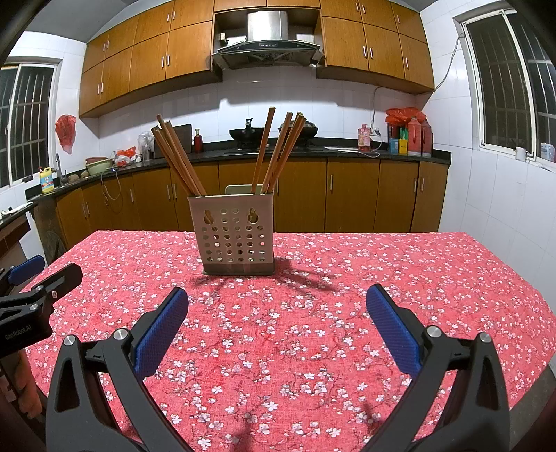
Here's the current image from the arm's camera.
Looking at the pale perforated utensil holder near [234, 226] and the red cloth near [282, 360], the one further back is the pale perforated utensil holder.
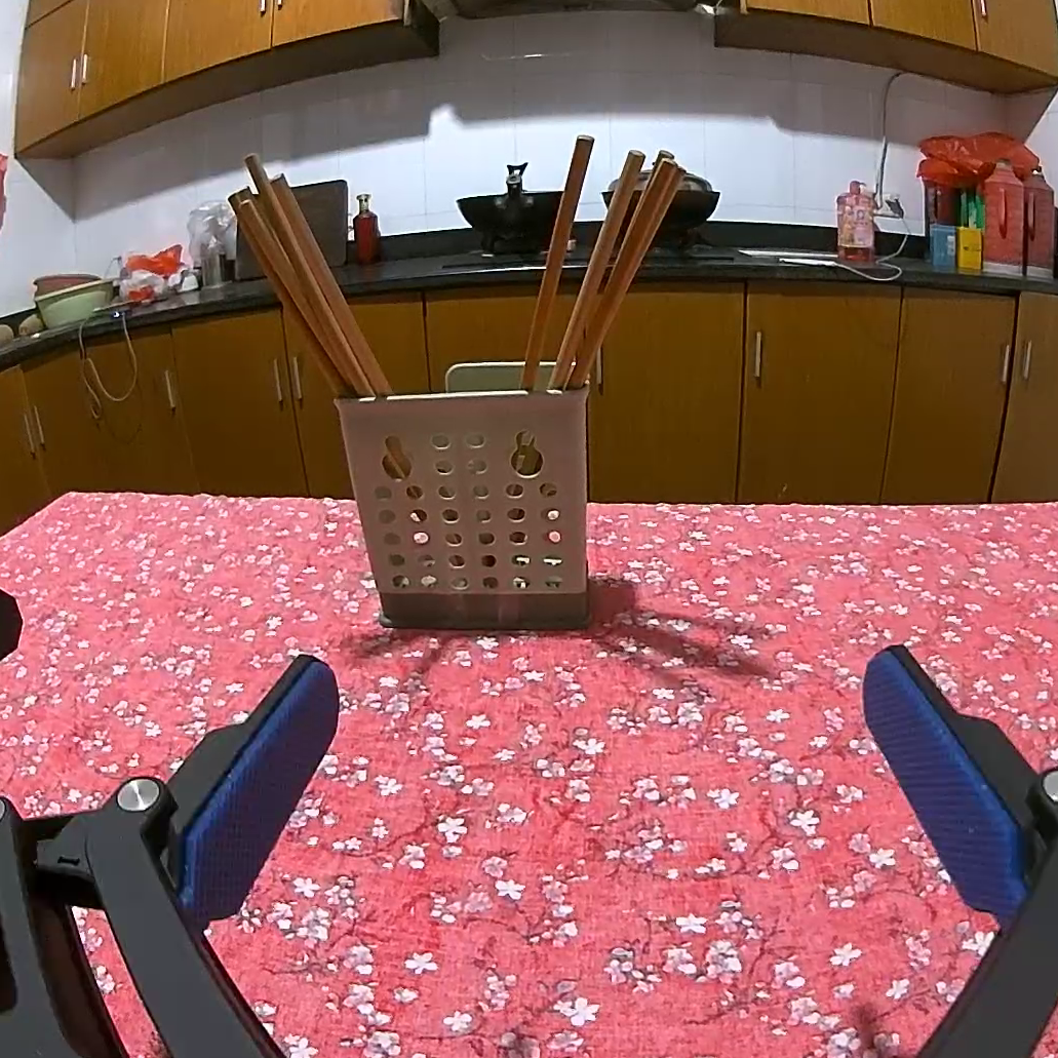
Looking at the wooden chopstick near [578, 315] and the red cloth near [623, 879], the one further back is the wooden chopstick.
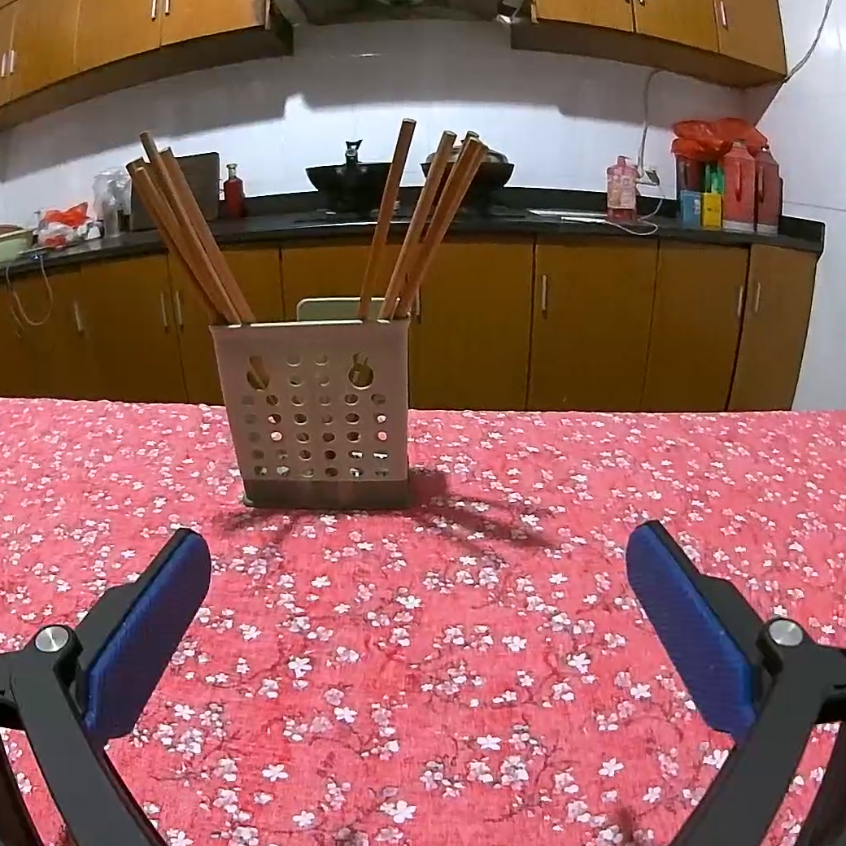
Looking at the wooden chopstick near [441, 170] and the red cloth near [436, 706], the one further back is the wooden chopstick.
